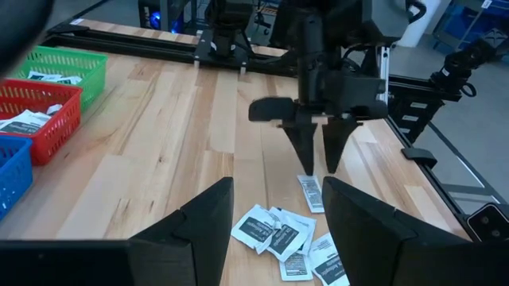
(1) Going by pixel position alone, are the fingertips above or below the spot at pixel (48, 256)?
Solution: Above.
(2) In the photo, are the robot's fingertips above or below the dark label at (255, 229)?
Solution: Above.
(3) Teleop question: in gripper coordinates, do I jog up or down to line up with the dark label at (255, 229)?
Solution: Down.
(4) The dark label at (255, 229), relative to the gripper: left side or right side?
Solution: Left.
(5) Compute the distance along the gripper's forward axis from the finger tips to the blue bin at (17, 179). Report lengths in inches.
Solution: Approx. 5.4 inches.
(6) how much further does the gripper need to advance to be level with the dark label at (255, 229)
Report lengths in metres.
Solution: Approx. 0.149 metres.
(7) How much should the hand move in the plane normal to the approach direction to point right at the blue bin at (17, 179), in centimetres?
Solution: 25.6 centimetres left; 6.6 centimetres down.
